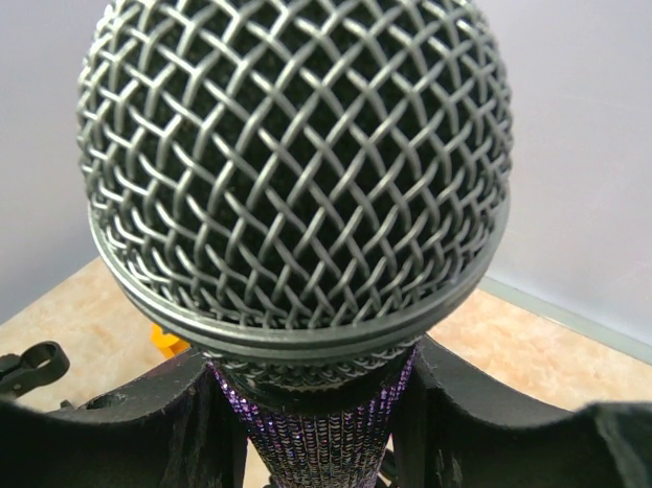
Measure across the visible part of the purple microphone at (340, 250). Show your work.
Real size ≈ 5.7 cm
Edge pixels: (99, 250), (493, 250)
Size in pixels = 493 - 99 = 394 px
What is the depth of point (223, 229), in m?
0.054
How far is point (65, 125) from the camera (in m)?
0.649
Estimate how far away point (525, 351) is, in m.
0.481
